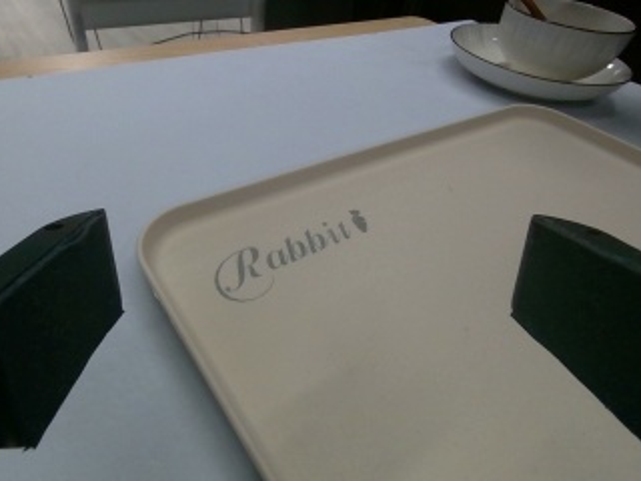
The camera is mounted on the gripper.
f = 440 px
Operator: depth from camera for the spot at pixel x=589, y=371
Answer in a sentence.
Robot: From the viewpoint of this photo, the spot at pixel x=589, y=371 is 80 millimetres away.
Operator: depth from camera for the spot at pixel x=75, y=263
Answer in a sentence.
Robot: From the viewpoint of this photo, the spot at pixel x=75, y=263 is 78 millimetres away.
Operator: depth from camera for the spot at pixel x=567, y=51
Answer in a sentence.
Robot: From the viewpoint of this photo, the spot at pixel x=567, y=51 is 405 millimetres away.
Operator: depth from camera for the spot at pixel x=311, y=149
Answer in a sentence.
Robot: From the viewpoint of this photo, the spot at pixel x=311, y=149 is 321 millimetres away.
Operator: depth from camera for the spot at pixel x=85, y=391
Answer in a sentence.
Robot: From the viewpoint of this photo, the spot at pixel x=85, y=391 is 158 millimetres away.
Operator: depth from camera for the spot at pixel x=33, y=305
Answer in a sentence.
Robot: From the viewpoint of this photo, the spot at pixel x=33, y=305 is 66 millimetres away.
